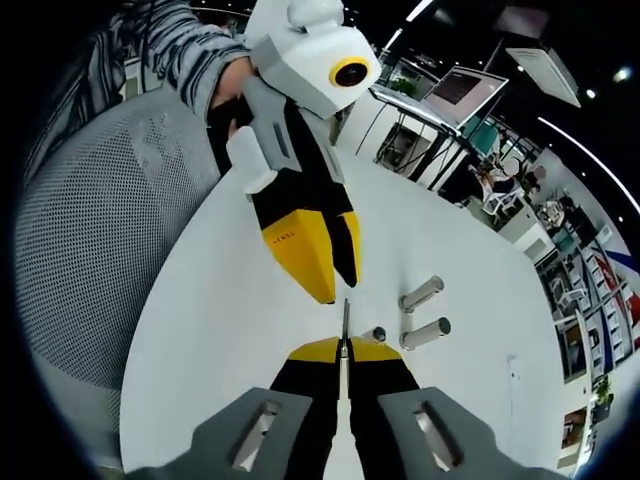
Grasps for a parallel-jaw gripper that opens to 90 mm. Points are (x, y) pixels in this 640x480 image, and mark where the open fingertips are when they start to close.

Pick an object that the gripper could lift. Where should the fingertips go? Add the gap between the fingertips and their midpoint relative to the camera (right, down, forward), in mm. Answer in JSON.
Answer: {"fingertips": [[420, 310], [423, 279]], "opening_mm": 47, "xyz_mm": [107, 60, 234]}

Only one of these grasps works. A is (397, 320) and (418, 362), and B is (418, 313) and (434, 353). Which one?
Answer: B

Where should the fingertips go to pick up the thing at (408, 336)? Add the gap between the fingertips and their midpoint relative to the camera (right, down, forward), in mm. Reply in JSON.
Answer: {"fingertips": [[420, 309], [431, 359]], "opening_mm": 59, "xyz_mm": [102, 98, 200]}

